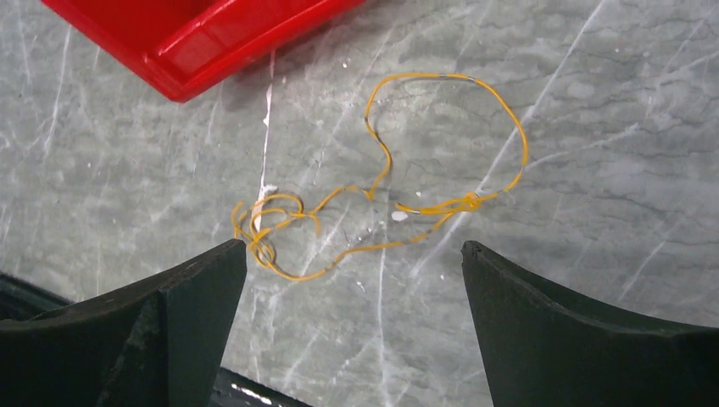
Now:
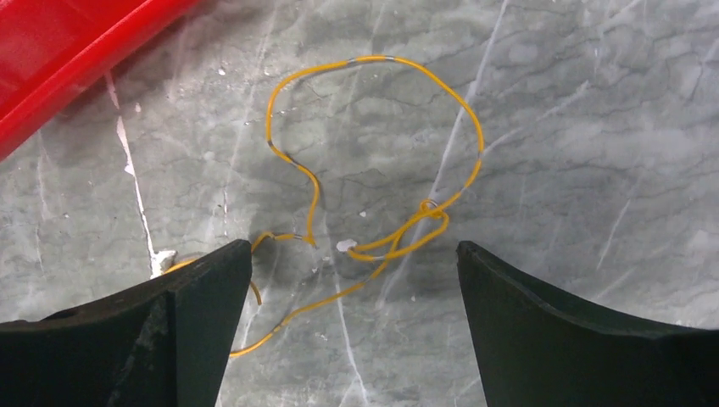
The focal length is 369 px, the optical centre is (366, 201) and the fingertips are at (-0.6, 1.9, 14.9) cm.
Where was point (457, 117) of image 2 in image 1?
[512, 132]
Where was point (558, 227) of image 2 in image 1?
[585, 249]
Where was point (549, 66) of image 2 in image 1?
[602, 104]
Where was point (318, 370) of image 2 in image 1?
[351, 316]
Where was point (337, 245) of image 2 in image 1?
[392, 214]
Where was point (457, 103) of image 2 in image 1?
[513, 121]
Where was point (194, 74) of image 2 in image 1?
[326, 63]
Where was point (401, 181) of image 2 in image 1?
[455, 174]
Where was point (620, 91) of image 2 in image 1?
[669, 138]
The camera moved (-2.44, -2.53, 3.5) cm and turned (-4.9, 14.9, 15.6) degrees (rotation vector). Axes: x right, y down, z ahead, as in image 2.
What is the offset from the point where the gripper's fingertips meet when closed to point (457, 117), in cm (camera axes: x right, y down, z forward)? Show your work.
Same point in image 1: (512, 132)
Lens distortion: small
Corrected for the turn = (512, 132) rotated by (4.9, -14.9, -15.6) degrees = (386, 81)
Shift in x = 386 - 457 = -71 px
Pixels from centre = 386 - 366 = 20 px
Depth = (focal length × move right - pixels from centre × move ahead) / shift = (369 × (-2.44) - 20 × 3.5) / (-71) = (-900.36 - 70) / (-71) = -970.36 / (-71) = 13.7 cm
Right of the camera = (x - centre x) × depth / focal length = (457 - 366) × 13.7 / 369 = 3.4 cm
Down from the camera = (y - centre y) × depth / focal length = (117 - 201) × 13.7 / 369 = -3.1 cm
From the fingertips = (right, down, depth) - fingertips = (3.4, -3.1, 13.7) - (-0.6, 1.9, 14.9) = (4.0, -5.0, -1.2) cm
Would the fingertips close on that exact spot? no
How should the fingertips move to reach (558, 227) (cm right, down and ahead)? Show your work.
Same point in image 1: (585, 249)
Lens distortion: small
Corrected for the turn = (585, 249) rotated by (4.9, -14.9, -15.6) degrees = (471, 172)
Shift in x = 471 - 558 = -87 px
Pixels from centre = 471 - 366 = 105 px
Depth = (focal length × move right - pixels from centre × move ahead) / shift = (369 × (-2.44) - 105 × 3.5) / (-87) = (-900.36 - 367.5) / (-87) = -1267.86 / (-87) = 14.6 cm
Right of the camera = (x - centre x) × depth / focal length = (558 - 366) × 14.6 / 369 = 7.6 cm
Down from the camera = (y - centre y) × depth / focal length = (227 - 201) × 14.6 / 369 = 1.0 cm
From the fingertips = (right, down, depth) - fingertips = (7.6, 1.0, 14.6) - (-0.6, 1.9, 14.9) = (8.2, -0.9, -0.3) cm
Would the fingertips close on that exact spot? no
